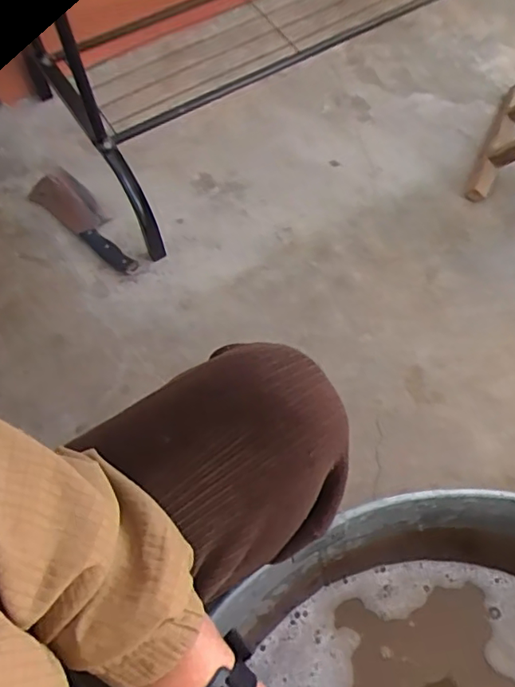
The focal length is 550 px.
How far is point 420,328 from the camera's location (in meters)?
0.90

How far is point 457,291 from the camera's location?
0.94 meters

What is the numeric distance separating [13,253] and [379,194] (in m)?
0.69

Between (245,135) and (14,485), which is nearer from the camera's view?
(14,485)

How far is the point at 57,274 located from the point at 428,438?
2.252 ft

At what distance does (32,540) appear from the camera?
29.9cm

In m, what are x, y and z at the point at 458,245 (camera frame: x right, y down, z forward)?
(0.348, -0.170, 0.955)

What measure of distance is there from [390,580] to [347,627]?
7.5 centimetres

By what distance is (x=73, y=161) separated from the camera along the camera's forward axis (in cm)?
110.2

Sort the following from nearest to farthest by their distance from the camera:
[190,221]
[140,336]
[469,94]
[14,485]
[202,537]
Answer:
[14,485] → [202,537] → [140,336] → [190,221] → [469,94]

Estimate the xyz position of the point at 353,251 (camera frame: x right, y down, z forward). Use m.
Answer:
(0.169, -0.162, 0.974)

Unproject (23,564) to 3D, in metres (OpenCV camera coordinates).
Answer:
(-0.122, 0.116, 0.289)

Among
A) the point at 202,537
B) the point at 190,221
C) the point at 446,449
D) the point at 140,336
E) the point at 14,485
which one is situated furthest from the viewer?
the point at 190,221

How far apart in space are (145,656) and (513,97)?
1.13m

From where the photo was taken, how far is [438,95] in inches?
44.57

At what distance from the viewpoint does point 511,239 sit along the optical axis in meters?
0.93

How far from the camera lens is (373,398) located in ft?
2.72

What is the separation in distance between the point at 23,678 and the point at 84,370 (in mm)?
671

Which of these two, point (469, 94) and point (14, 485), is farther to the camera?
point (469, 94)

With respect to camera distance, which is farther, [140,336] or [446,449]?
[140,336]

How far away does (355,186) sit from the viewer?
1.09 metres

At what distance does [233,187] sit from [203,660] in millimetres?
859

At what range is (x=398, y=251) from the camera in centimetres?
93.8
